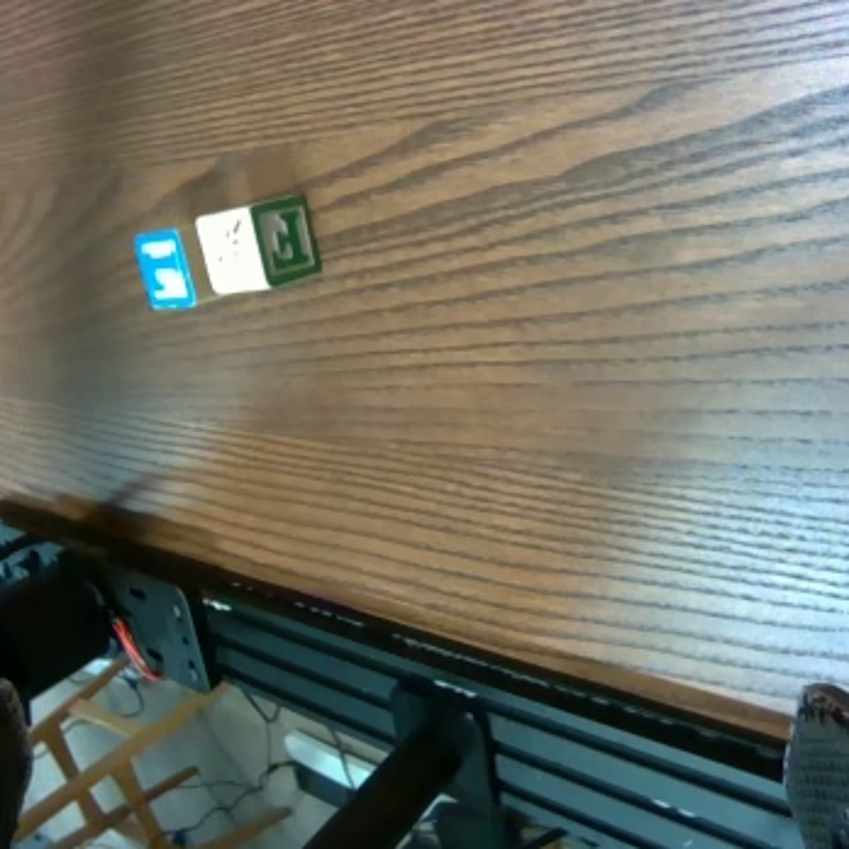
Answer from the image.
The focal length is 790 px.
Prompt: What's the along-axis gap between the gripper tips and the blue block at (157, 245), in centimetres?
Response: About 24.4 cm

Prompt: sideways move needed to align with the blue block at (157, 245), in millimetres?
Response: 99 mm to the left

